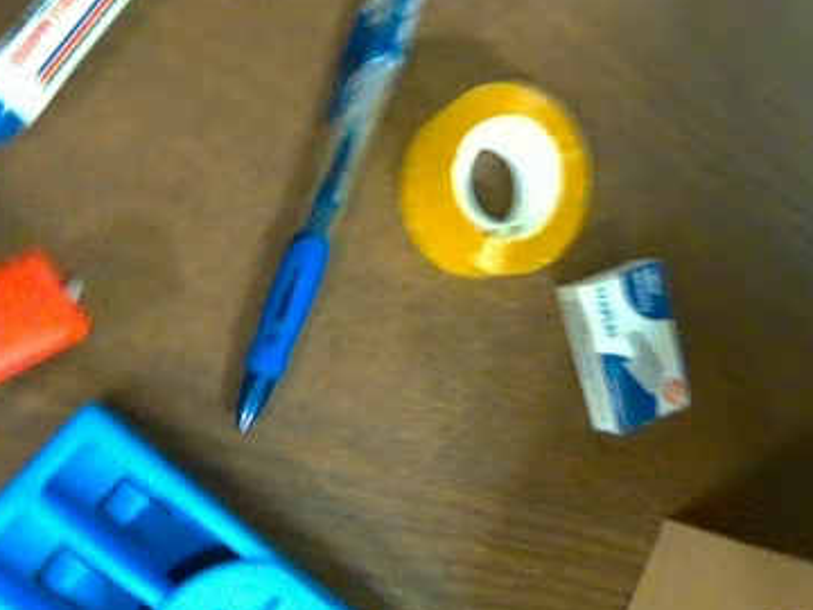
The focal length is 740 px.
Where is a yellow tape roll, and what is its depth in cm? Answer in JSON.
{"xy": [504, 118], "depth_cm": 21.2}
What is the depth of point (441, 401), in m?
0.233
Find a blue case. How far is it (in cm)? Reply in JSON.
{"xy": [102, 556], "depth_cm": 17.6}
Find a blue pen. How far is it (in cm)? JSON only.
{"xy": [373, 57], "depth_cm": 20.5}
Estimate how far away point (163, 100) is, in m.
0.194
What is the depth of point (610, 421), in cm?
24.6
